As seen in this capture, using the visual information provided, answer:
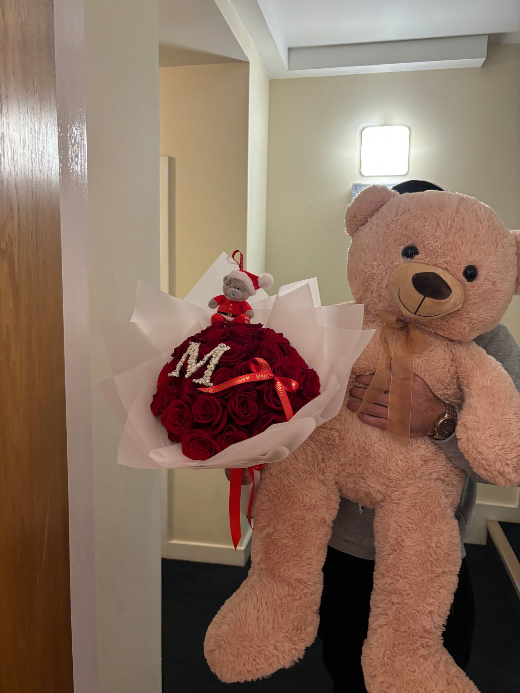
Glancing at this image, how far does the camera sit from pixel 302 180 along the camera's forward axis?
2768mm

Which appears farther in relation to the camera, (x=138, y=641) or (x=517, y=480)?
(x=138, y=641)

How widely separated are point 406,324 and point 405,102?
7.12ft

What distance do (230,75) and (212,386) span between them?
6.65ft

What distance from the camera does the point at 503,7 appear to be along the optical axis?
215cm

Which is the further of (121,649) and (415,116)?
(415,116)

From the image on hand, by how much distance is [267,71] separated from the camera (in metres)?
2.61

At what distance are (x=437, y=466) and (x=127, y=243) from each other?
82 cm

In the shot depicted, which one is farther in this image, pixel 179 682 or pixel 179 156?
pixel 179 156

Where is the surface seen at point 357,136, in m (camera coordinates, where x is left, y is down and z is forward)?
(-0.53, -1.14, 2.66)

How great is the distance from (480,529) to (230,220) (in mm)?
2207

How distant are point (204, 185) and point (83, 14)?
4.77ft

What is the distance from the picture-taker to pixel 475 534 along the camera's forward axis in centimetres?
279

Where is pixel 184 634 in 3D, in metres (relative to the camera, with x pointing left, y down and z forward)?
(0.32, 1.22, 2.07)

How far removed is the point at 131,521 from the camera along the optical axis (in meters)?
1.22

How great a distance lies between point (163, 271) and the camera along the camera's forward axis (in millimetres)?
2420

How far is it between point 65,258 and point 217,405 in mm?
439

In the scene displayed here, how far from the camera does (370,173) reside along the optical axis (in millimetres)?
2645

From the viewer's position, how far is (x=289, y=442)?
0.67 meters

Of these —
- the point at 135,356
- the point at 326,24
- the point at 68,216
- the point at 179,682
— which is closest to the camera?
the point at 135,356

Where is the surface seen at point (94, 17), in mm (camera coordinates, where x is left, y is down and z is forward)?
(330, -657, 975)

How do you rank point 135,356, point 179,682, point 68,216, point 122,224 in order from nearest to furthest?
point 135,356 → point 68,216 → point 122,224 → point 179,682

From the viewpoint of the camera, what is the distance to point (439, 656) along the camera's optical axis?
0.80 m
